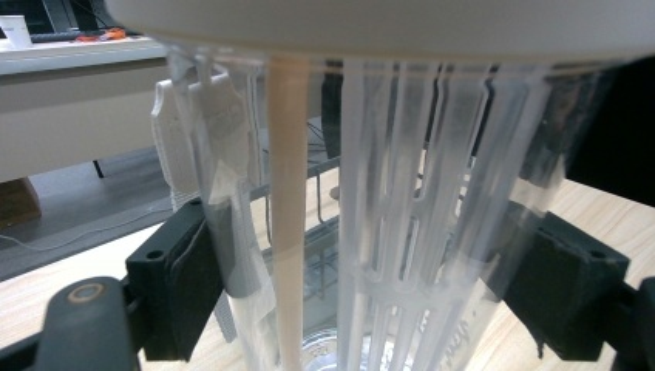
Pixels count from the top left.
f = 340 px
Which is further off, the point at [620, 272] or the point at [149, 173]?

The point at [149, 173].

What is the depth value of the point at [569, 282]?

7cm.

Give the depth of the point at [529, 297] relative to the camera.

8cm.

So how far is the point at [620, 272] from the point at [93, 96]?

156cm.

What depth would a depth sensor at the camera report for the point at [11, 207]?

153cm.

